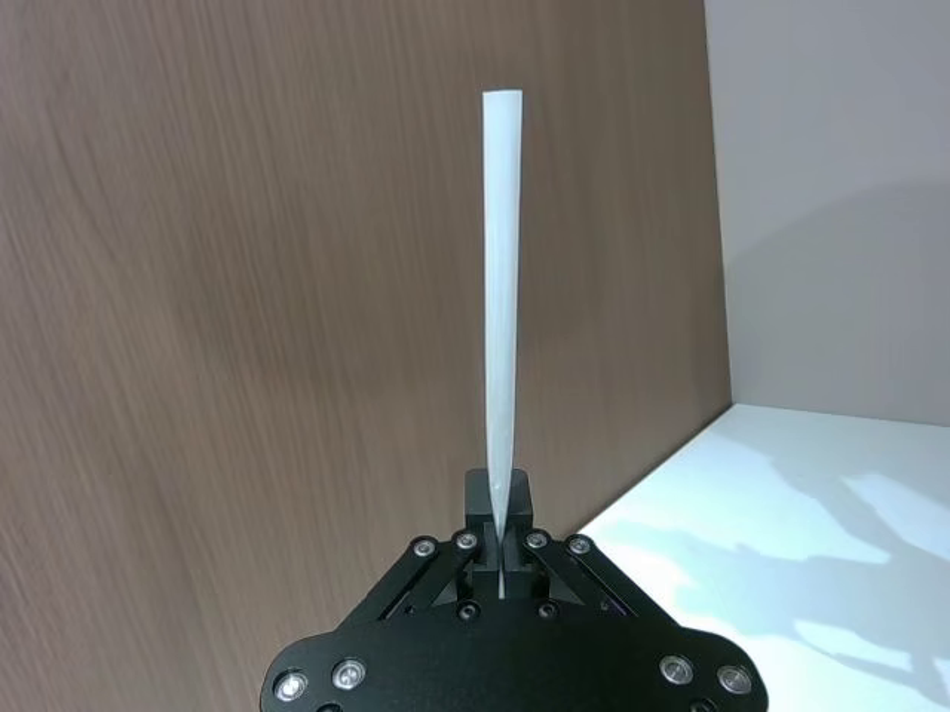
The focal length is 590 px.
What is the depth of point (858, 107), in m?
0.559
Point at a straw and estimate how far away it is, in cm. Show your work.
Position in the image: (499, 298)
Edges: (502, 91), (502, 545)
Size in pixels = 545 - 91 = 454 px
True size: about 11.7 cm
Distance from the camera = focal length * true size / size in pixels = 590 * 11.7 / 454 = 15.2 cm
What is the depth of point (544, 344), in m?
0.487
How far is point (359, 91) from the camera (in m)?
0.344
